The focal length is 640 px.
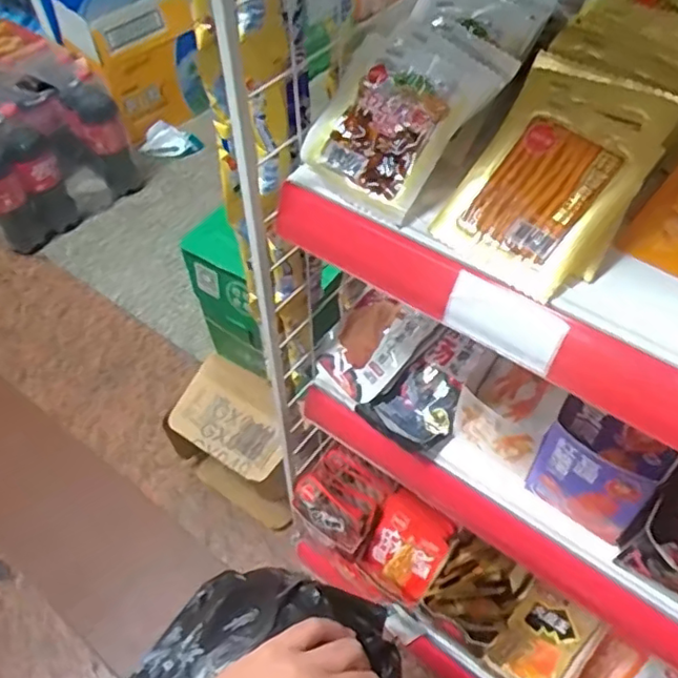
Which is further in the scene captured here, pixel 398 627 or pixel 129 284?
pixel 129 284

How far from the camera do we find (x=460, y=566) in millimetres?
717

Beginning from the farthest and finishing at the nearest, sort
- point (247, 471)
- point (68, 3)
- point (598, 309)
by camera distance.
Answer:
point (68, 3)
point (247, 471)
point (598, 309)

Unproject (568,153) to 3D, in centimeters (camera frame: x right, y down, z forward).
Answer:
(14.0, -11.3, 39.4)

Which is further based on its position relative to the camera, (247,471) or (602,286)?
(247,471)

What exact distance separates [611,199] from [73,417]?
985 mm

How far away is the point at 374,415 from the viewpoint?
2.036ft

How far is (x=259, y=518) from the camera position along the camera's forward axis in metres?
0.967

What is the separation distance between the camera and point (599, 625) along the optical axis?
699 mm

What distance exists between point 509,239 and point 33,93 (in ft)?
4.035

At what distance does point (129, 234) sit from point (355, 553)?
0.960 metres

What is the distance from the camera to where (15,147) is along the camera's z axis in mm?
1302

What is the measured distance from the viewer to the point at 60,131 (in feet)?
4.429

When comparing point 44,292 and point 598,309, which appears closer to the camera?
point 598,309

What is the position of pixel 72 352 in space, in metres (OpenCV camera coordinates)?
(-0.502, 0.026, 1.185)

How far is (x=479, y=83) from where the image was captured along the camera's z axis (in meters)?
0.433

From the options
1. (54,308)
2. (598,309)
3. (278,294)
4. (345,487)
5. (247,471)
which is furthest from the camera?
(54,308)

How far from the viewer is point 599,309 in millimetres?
374

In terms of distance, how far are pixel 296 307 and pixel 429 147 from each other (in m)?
0.238

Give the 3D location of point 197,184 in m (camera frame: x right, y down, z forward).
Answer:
(-0.331, -0.359, 1.483)

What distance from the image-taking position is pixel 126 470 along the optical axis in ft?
3.462

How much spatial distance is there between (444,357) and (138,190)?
110.5cm

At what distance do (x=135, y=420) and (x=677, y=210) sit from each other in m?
0.935
